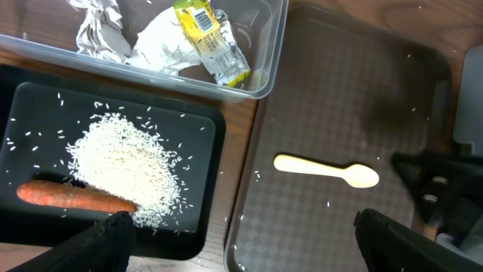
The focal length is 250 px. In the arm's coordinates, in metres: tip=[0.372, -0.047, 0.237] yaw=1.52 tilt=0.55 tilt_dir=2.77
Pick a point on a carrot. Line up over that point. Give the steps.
Carrot: pixel (42, 193)
Going straight down, the gripper lands at: (207, 171)
Gap right in the image ≈ -0.190 m
Gap up in the image ≈ -0.025 m
Image right, in the arm's axes = (cos(yaw), sin(yaw)) = (cos(1.52), sin(1.52)) = (0.051, 0.999)
Image up, in the arm's axes = (-sin(yaw), cos(yaw)) = (-0.999, 0.051)
Move = gap right * image right + gap up * image up = -0.190 * (0.051, 0.999) + (-0.025) * (-0.999, 0.051) = (0.015, -0.191) m
Goal = tip + move = (0.372, -0.047) + (0.015, -0.191) = (0.387, -0.238) m
Distance to move = sqrt(0.015^2 + (-0.191)^2) = 0.192 m
Lined up before the move (within 0.02 m)? 0.192 >= 0.02, so no
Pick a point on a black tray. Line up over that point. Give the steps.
Black tray: pixel (32, 224)
Going straight down, the gripper lands at: (207, 171)
Gap right in the image ≈ -0.210 m
Gap up in the image ≈ -0.065 m
Image right, in the arm's axes = (cos(yaw), sin(yaw)) = (cos(1.52), sin(1.52)) = (0.051, 0.999)
Image up, in the arm's axes = (-sin(yaw), cos(yaw)) = (-0.999, 0.051)
Move = gap right * image right + gap up * image up = -0.210 * (0.051, 0.999) + (-0.065) * (-0.999, 0.051) = (0.054, -0.213) m
Goal = tip + move = (0.372, -0.047) + (0.054, -0.213) = (0.426, -0.260) m
Distance to move = sqrt(0.054^2 + (-0.213)^2) = 0.220 m
Lined up before the move (within 0.02 m)? 0.220 >= 0.02, so no
